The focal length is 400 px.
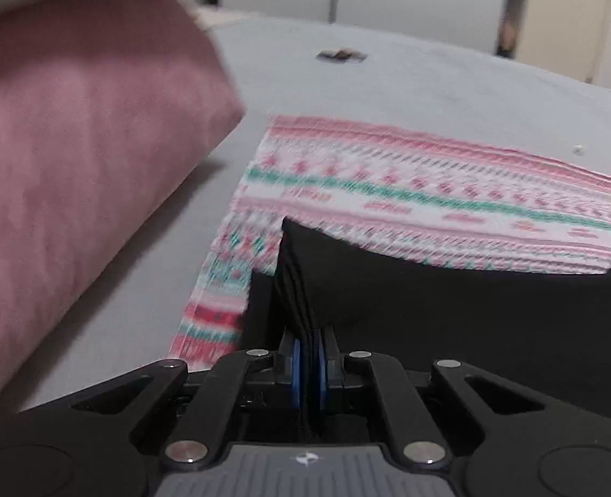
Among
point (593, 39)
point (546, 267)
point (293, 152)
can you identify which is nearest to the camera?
point (546, 267)

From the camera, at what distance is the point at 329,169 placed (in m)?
0.36

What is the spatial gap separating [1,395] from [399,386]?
201mm

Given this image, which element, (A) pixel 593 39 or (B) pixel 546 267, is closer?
(B) pixel 546 267

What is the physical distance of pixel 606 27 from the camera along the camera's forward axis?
175.4 centimetres

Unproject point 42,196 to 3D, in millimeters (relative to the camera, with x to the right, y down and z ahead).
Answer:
(-129, -25, 165)

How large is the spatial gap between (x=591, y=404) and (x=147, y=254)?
282 mm

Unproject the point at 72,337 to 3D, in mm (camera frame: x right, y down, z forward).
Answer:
(-129, 50, 192)

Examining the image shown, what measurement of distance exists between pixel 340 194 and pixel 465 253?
0.365ft

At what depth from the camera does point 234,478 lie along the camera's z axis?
0.183 ft

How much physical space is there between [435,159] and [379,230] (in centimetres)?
15.6

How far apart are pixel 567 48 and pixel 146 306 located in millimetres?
2748

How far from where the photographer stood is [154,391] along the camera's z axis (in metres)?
0.08

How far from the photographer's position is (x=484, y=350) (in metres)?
0.19

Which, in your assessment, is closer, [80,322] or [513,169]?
[80,322]

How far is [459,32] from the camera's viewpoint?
1.71 meters

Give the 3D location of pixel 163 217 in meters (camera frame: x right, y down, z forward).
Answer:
(-0.105, -0.023, 0.281)

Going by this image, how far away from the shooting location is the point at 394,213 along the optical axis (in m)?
0.31

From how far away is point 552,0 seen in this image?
5.749 ft

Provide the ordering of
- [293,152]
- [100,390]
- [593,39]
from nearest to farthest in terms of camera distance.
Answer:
[100,390]
[293,152]
[593,39]

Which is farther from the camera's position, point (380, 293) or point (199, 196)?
point (199, 196)

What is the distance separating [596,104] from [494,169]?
770 millimetres

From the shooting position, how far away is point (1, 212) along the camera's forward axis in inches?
5.70
